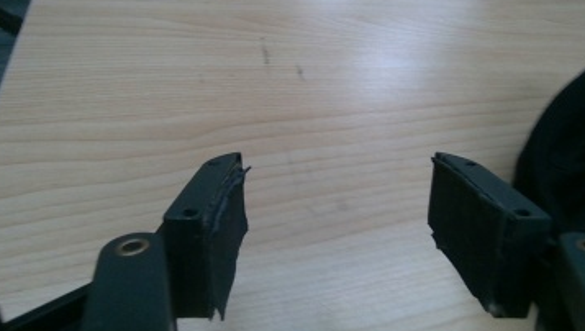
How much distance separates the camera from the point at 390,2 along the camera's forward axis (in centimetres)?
30.5

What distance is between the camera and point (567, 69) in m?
0.280

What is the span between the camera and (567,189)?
18.7 cm

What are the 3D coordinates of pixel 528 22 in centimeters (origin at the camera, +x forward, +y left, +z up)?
(32.0, -21.9, 13.3)

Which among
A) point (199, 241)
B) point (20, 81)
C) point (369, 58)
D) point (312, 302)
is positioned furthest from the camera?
point (369, 58)

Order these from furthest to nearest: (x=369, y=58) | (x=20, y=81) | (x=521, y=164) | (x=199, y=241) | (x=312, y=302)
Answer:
(x=369, y=58), (x=20, y=81), (x=521, y=164), (x=312, y=302), (x=199, y=241)

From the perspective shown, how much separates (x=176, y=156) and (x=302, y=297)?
0.091m

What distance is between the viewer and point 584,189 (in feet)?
0.593

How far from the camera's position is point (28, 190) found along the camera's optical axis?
156mm

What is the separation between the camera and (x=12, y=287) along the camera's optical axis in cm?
13.3

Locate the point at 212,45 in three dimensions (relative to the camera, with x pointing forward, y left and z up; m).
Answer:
(0.234, 0.053, 0.080)

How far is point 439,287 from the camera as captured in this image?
0.157 meters

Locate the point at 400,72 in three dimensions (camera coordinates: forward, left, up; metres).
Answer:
(0.245, -0.076, 0.065)

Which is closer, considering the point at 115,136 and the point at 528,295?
the point at 528,295

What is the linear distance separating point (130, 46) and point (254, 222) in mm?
144

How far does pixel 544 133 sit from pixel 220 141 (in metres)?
0.160

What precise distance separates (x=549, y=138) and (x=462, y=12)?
0.645ft

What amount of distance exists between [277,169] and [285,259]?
0.048 m

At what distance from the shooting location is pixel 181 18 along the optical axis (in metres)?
0.247

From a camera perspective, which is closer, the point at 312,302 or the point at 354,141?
the point at 312,302

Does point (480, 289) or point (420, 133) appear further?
point (420, 133)

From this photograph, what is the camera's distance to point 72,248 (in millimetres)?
145

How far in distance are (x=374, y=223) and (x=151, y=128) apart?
12.4 cm
